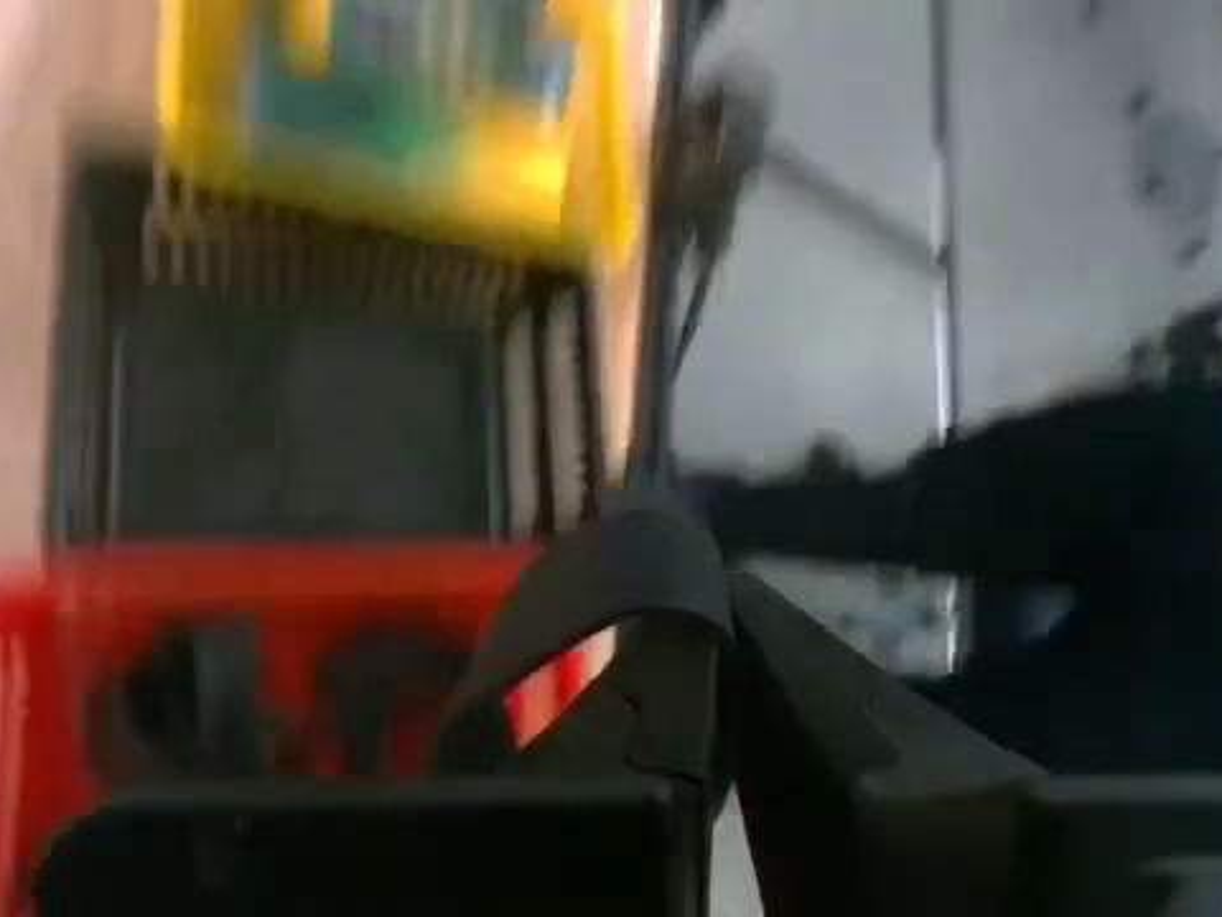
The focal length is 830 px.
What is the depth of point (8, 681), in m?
0.186
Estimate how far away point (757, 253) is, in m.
1.678
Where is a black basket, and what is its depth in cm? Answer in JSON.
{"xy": [327, 373], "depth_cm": 28.2}
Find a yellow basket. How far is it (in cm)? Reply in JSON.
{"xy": [530, 192], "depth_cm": 25.8}
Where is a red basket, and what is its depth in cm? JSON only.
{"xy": [62, 625], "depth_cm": 20.4}
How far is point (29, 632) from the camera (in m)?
0.196
